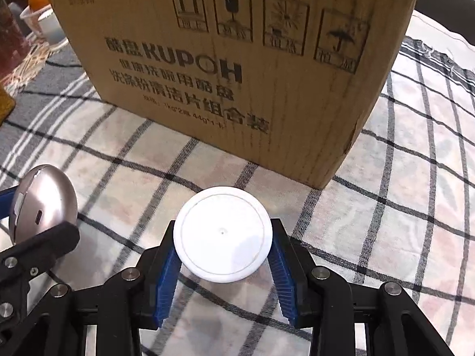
What 3D move in camera directions (left/right, up/down, forward/back) takes the white cap @ (223, 227) to the position of the cardboard box @ (255, 38)?
Answer:
1.3 centimetres right / 7.6 centimetres up / 0.3 centimetres back
Is the white cap @ (223, 227) thinner than 5 centimetres in width?
Answer:
yes
